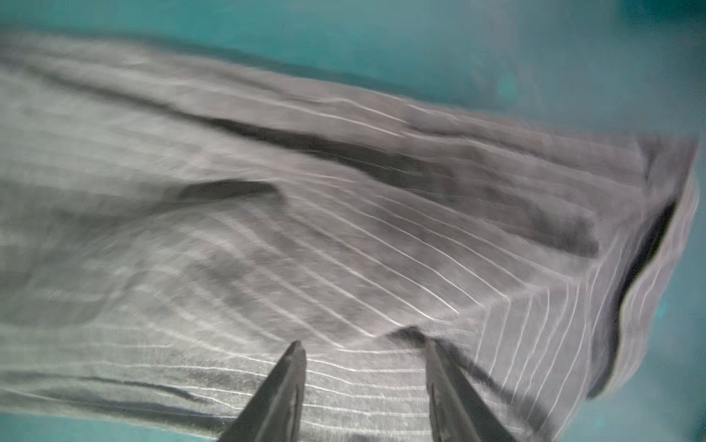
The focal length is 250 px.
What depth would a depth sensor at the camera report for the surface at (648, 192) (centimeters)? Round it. around 17 centimeters
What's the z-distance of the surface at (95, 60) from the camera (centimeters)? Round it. around 13 centimeters
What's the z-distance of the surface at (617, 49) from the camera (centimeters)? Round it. around 15 centimeters
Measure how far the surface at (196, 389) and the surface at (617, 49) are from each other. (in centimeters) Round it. around 35 centimeters
